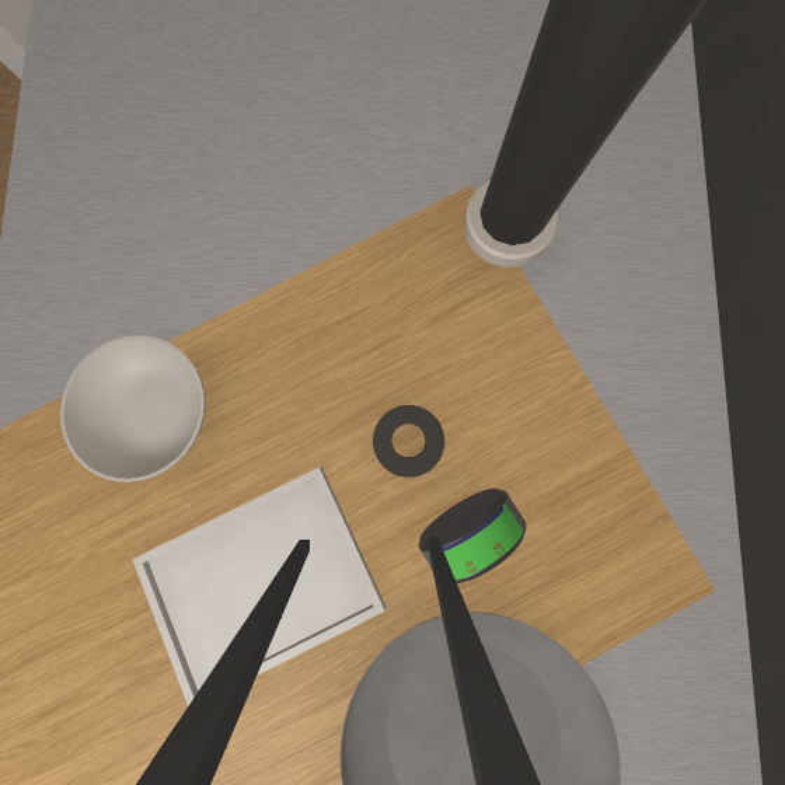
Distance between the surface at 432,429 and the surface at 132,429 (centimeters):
29.2
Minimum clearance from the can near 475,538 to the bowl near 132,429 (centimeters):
21.5
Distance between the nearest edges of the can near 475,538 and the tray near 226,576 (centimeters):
6.0
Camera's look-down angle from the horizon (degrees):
83
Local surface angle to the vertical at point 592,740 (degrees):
59
